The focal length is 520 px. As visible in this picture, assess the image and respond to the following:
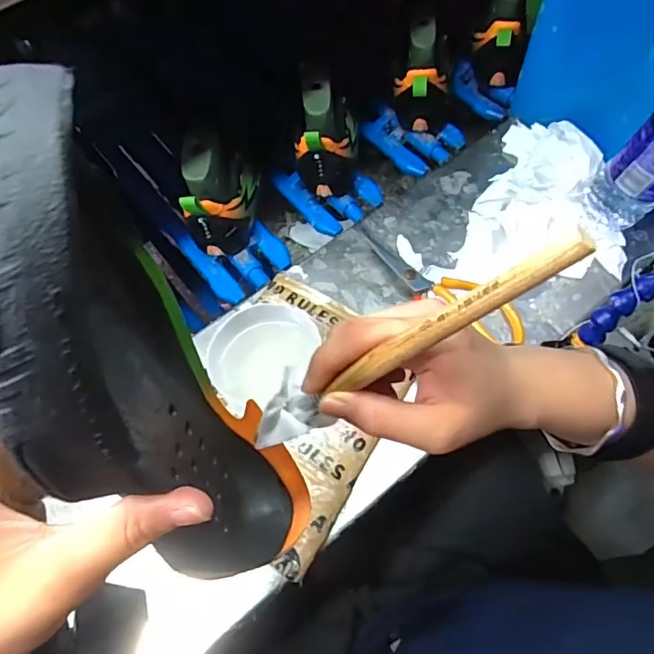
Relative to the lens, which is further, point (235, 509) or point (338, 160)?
point (338, 160)

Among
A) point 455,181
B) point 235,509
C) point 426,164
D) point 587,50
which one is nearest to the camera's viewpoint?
point 235,509

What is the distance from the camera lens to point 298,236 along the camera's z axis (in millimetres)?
738

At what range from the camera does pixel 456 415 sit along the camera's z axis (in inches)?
9.07

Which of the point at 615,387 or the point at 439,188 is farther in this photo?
the point at 439,188

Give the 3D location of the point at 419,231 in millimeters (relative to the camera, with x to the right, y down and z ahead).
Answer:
(103, -106, 578)

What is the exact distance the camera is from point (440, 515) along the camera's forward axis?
57.5 centimetres

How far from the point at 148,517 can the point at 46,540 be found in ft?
0.110

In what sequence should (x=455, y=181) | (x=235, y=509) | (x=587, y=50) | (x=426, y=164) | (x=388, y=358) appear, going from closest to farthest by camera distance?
(x=388, y=358)
(x=235, y=509)
(x=587, y=50)
(x=455, y=181)
(x=426, y=164)

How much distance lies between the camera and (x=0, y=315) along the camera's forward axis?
0.093 m

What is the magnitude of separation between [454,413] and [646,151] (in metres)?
0.382

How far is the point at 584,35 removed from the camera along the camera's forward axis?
51.2cm

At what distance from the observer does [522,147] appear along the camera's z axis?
61.3 centimetres

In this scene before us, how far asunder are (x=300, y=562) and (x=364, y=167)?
56.2 cm

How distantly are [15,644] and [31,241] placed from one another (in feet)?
0.499

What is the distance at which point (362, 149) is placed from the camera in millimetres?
773

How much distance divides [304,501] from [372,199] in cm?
45.1

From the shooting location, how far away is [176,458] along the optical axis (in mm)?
225

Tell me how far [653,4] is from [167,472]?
1.757 feet

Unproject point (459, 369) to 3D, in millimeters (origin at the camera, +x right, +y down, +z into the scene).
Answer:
(57, 19, 224)

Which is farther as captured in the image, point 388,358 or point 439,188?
point 439,188

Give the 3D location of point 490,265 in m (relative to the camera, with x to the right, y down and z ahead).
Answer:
(0.171, -0.064, 0.541)

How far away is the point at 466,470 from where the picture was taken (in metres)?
0.575
